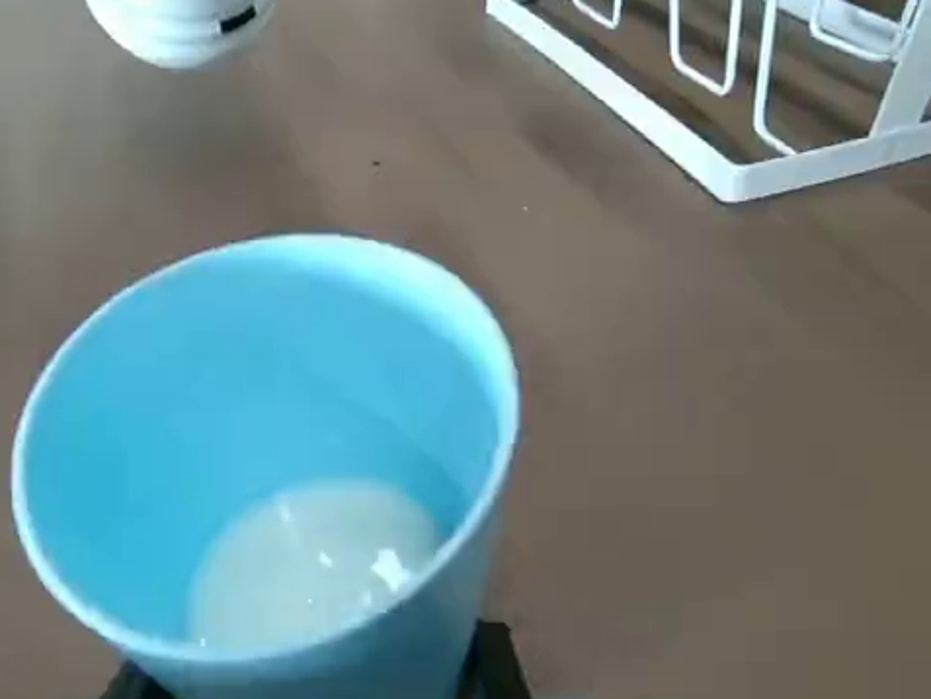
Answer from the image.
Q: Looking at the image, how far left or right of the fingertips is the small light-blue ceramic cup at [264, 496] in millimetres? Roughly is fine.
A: 15 mm to the left, roughly.
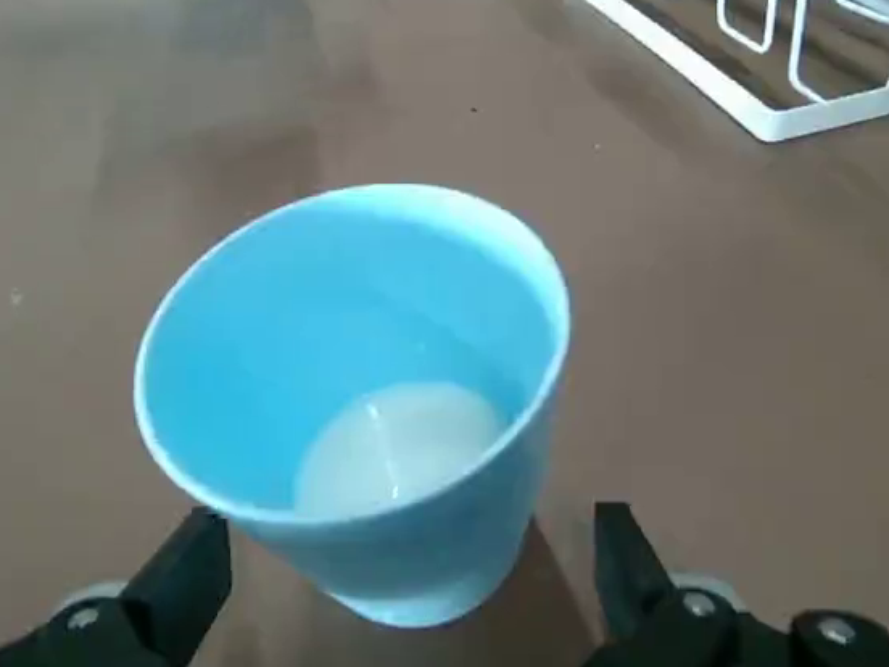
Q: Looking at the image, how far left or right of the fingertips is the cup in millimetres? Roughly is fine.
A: 13 mm to the left, roughly.
